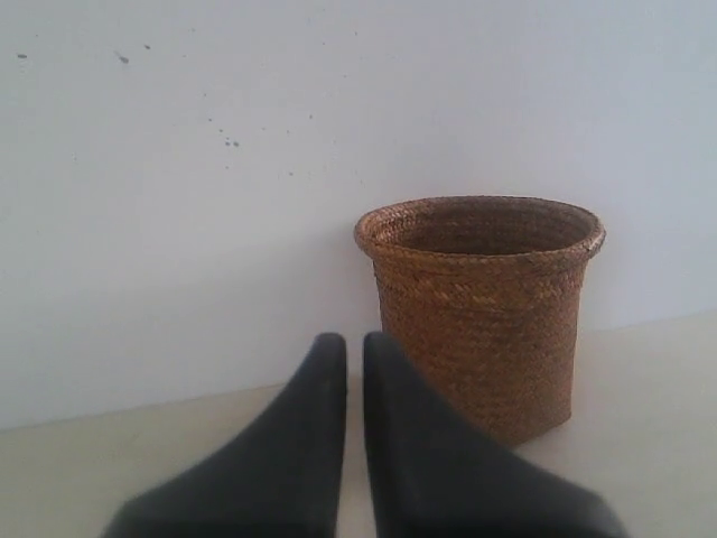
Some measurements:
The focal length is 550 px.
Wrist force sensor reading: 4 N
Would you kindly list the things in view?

Woven basket, white wall, pale surface, dark gripper fingers

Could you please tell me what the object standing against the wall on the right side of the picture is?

A brown woven basket

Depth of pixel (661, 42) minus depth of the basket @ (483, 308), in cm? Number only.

20.6

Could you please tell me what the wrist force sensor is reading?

The wrist force sensor is reading 4 N.

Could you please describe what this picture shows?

A brown woven basket stands on a pale surface against a marked white wall, with two dark, blurry gripper fingers in the foreground.

